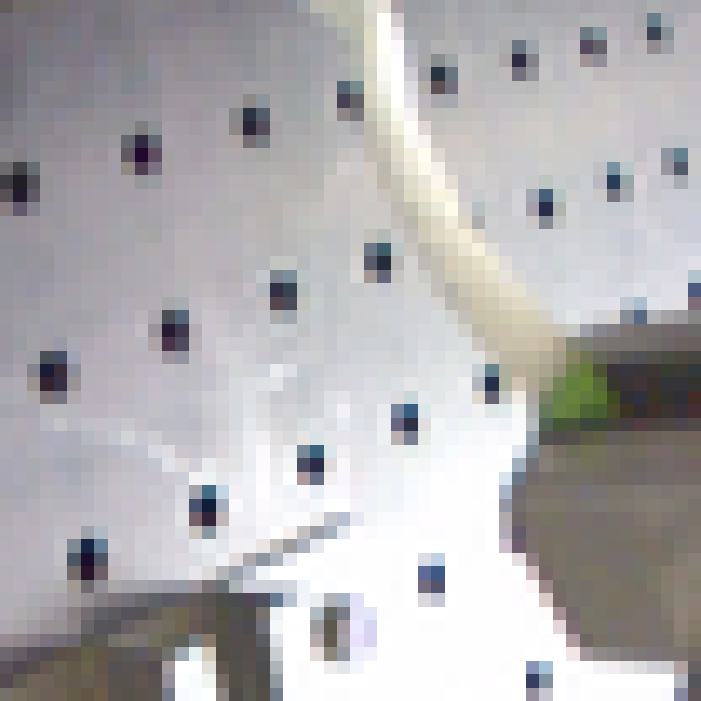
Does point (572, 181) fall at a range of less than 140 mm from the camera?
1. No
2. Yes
1. No

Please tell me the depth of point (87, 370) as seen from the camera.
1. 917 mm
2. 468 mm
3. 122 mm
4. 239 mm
4. 239 mm

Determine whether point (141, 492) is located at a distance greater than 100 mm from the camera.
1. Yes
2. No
1. Yes

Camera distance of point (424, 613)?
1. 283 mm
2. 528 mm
1. 283 mm

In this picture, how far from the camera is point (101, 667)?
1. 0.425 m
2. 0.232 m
2. 0.232 m

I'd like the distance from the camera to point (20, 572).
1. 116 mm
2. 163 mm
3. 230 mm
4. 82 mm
3. 230 mm

